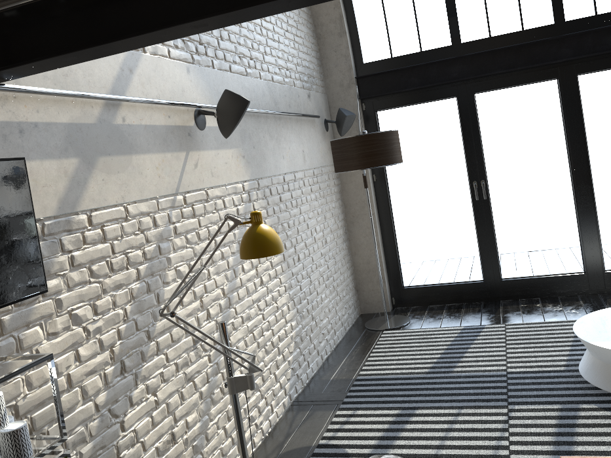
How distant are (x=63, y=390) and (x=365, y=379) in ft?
9.22

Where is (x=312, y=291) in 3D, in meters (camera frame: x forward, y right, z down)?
(5.21, 0.06, 0.55)

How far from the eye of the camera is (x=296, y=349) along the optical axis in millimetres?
4731

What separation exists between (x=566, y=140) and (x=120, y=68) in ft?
15.2

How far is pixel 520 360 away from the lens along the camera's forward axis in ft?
15.0

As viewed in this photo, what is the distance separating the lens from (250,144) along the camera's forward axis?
4.28 meters

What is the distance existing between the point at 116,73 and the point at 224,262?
1381 millimetres

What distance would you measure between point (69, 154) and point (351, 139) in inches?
93.8

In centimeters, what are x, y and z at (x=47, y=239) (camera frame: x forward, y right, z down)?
(234, -103, 4)

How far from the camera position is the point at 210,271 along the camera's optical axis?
3.53m

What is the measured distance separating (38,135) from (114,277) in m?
0.73

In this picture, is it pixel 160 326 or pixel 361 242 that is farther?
pixel 361 242

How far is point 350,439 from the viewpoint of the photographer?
149 inches

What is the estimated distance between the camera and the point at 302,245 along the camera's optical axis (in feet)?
16.7

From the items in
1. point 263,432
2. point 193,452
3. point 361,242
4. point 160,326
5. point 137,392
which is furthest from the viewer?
point 361,242

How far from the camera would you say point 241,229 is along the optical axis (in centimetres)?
401

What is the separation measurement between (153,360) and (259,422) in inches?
50.6

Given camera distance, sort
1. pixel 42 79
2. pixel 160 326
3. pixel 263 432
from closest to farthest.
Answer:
1. pixel 42 79
2. pixel 160 326
3. pixel 263 432

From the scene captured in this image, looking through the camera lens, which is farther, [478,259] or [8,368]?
[478,259]

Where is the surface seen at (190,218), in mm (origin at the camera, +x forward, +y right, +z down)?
(3389, -671, -61)

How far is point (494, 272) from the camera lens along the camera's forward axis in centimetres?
624

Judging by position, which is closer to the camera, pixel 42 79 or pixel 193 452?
pixel 42 79

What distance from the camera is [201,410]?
3.29 meters
